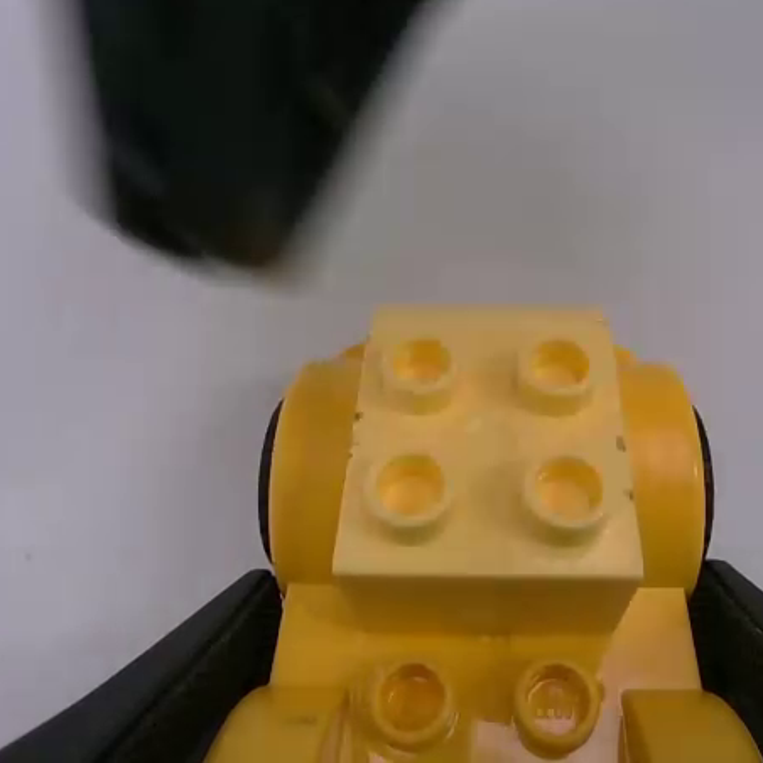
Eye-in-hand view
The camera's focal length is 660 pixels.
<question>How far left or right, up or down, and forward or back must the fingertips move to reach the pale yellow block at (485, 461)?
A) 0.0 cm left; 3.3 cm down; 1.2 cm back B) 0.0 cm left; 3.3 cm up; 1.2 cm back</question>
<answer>B) 0.0 cm left; 3.3 cm up; 1.2 cm back</answer>
